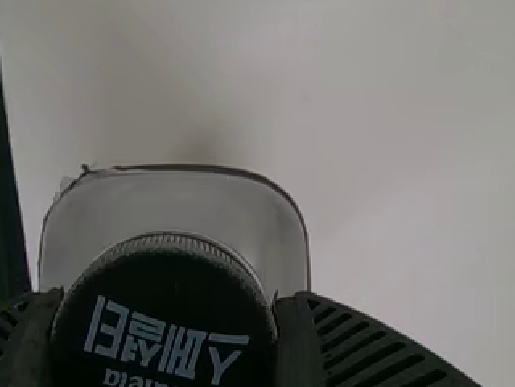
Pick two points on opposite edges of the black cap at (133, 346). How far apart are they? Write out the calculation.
Physical span ≈ 3.7 cm
Endpoints: (50, 342), (270, 355)
Apparent span = sqrt((270 - 50)^2 + (355 - 342)^2) = 220 px
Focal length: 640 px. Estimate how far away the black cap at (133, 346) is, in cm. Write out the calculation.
Depth = focal length * physical span / apparent span = 640 * 3.7 / 220 = 10.8 cm
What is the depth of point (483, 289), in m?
0.294
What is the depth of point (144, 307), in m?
0.104
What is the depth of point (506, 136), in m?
0.286
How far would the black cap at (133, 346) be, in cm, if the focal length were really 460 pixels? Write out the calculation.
Depth = focal length * physical span / apparent span = 460 * 3.7 / 220 = 7.7 cm
